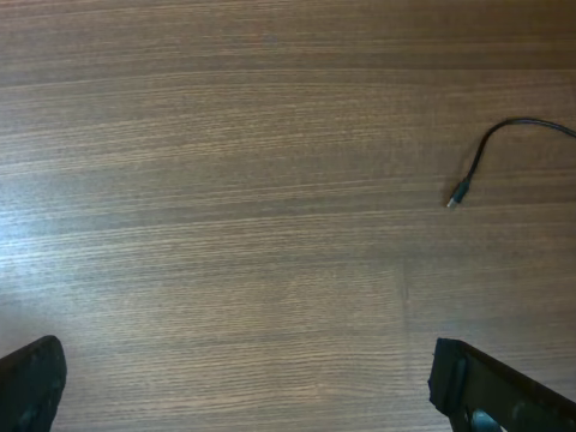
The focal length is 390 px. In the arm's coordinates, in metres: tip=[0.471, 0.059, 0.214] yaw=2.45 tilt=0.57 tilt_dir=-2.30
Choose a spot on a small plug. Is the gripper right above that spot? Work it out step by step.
Small plug: pixel (462, 187)
Going straight down, the gripper lands at: (248, 297)
Gap right in the image ≈ 0.176 m
Gap up in the image ≈ 0.090 m
Image right, in the arm's axes = (cos(yaw), sin(yaw)) = (cos(2.45), sin(2.45)) = (-0.770, 0.638)
Image up, in the arm's axes = (-sin(yaw), cos(yaw)) = (-0.638, -0.770)
Move = gap right · image right + gap up · image up = 0.176 · (-0.770, 0.638) + 0.090 · (-0.638, -0.770) = (-0.193, 0.043) m
New position = tip + move = (0.471, 0.059) + (-0.193, 0.043) = (0.278, 0.102) m
Distance to move = √((-0.193)² + 0.043²) = 0.198 m
Lined up (within 0.02 m)? 0.198 ≥ 0.02, so no
